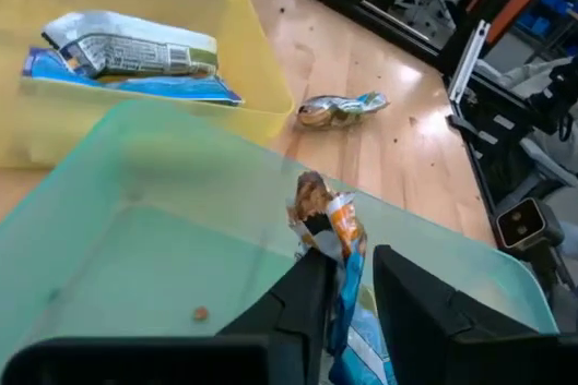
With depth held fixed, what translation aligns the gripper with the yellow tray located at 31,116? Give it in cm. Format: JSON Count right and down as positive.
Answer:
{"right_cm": -14.4, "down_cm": -3.4}
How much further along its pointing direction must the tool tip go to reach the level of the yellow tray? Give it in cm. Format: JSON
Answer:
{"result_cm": 7.1}
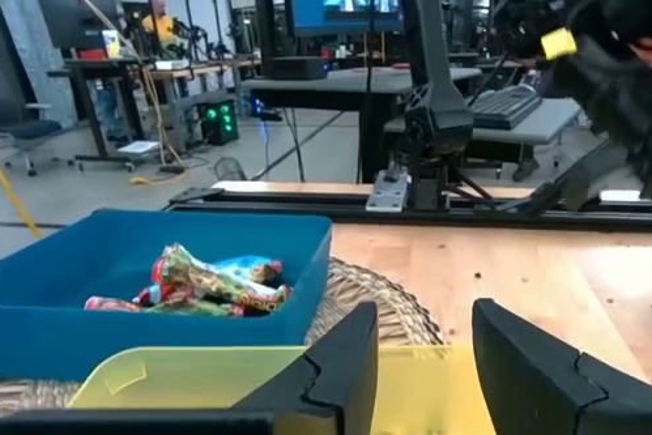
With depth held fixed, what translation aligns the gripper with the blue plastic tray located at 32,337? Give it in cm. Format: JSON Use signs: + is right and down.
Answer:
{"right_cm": -25.4, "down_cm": 10.8}
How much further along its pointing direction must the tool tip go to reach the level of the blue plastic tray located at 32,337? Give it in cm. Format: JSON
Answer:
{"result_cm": 15.1}
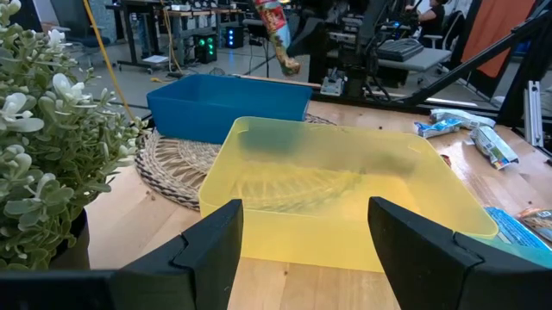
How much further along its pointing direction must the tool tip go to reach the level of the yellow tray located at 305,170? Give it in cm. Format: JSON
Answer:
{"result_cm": 28.3}
